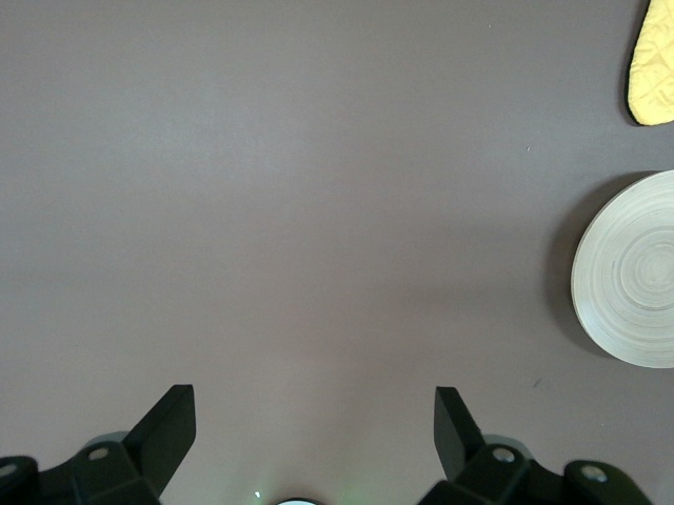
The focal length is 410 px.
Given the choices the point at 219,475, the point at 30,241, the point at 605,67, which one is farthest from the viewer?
the point at 219,475

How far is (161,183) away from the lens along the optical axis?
62.1cm

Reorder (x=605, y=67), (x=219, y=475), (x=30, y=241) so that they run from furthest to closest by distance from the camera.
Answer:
(x=219, y=475) → (x=30, y=241) → (x=605, y=67)

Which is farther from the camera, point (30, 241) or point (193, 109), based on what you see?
point (30, 241)

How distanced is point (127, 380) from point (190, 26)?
567 millimetres

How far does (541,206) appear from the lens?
2.024 feet

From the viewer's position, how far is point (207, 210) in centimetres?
62.7

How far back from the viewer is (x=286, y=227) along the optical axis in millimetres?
629

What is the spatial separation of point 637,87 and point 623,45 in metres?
0.064

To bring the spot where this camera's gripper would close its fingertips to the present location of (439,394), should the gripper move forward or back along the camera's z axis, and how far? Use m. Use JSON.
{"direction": "back", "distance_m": 0.020}

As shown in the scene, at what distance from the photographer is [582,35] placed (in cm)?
57.0

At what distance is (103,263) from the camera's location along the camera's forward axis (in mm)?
647

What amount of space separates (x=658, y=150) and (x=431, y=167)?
33.6cm

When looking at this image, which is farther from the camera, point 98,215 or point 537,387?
point 537,387

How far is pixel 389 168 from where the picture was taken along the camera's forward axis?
1.998ft

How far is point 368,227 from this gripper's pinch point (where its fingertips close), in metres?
0.477

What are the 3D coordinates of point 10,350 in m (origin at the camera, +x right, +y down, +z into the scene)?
(-0.554, 0.158, 0.679)

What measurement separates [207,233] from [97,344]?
27.3 centimetres

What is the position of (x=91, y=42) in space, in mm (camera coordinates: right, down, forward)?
(-360, -310, 585)

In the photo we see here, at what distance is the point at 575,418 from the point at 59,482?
77.7 cm

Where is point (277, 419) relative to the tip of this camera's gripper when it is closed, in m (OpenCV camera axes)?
(-0.097, 0.214, 0.529)

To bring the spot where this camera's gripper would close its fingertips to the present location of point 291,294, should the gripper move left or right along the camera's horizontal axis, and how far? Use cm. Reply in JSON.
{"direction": "left", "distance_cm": 6.8}

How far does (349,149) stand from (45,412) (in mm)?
683

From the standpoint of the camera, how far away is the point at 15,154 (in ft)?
2.025

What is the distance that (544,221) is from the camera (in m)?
0.621

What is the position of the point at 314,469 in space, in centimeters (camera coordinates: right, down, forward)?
(-4.5, 37.3, 71.0)

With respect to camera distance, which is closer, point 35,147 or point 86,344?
point 35,147
